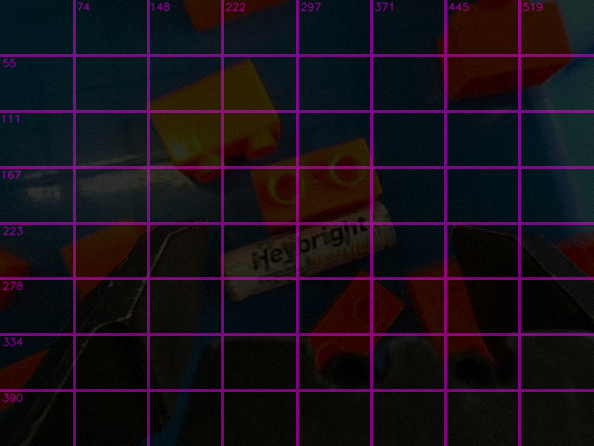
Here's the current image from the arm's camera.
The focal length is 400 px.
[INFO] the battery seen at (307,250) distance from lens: 10.9 cm
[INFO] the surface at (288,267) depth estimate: 10.9 cm
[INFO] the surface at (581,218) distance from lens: 11.9 cm
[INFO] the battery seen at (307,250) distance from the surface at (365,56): 6.6 cm
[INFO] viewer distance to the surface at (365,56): 12.7 cm
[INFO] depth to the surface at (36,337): 11.3 cm
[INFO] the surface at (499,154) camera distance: 12.3 cm
